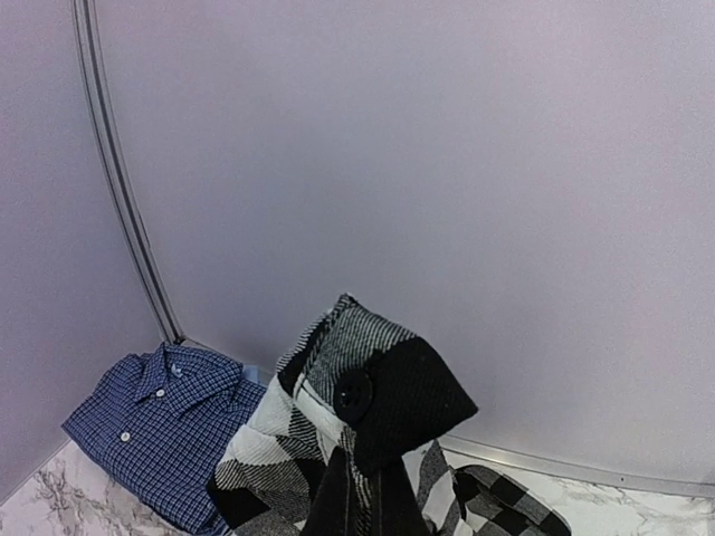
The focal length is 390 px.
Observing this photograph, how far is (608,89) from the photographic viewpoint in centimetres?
22.1

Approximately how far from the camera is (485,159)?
0.976ft

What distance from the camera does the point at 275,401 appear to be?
0.112 meters

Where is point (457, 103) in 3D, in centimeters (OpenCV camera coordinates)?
(8.9, -13.2, 28.7)

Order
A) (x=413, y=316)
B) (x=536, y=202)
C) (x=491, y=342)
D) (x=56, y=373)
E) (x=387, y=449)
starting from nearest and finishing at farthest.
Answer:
(x=387, y=449)
(x=536, y=202)
(x=491, y=342)
(x=413, y=316)
(x=56, y=373)

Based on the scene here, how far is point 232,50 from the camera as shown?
0.362m

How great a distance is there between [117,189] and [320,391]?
2.101ft

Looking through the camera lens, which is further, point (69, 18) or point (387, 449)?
point (69, 18)

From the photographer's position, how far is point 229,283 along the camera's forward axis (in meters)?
0.550

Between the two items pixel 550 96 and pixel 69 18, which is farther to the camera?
pixel 69 18

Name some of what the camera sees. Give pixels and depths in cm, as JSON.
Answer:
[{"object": "black button", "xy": [355, 393], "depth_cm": 8.3}]

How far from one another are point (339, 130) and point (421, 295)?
185 millimetres

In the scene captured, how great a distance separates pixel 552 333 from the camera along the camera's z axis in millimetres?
334

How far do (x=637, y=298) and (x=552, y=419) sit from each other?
0.181 metres

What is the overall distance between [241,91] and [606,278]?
409mm

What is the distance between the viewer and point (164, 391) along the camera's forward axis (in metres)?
0.447

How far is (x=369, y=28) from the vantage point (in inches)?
11.36

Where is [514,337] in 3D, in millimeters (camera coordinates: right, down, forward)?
(167, 73, 358)
